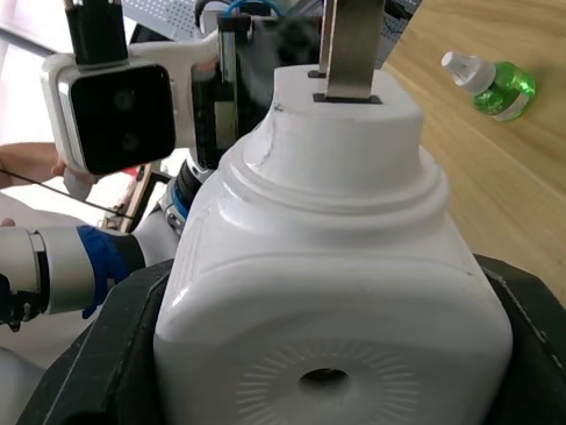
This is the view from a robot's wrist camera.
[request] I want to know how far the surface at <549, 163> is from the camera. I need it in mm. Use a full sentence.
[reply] From the lens, the surface at <549, 163> is about 344 mm away.
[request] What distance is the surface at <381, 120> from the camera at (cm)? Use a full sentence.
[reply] Measured from the camera, the surface at <381, 120> is 6.2 cm away.
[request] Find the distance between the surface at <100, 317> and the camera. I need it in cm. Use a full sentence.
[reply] From the viewpoint of this photo, the surface at <100, 317> is 7.1 cm away.
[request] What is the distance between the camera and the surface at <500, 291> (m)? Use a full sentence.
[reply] The surface at <500, 291> has a depth from the camera of 0.075 m.
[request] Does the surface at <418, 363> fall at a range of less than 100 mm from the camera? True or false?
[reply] true
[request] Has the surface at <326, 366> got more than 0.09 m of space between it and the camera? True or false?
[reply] false
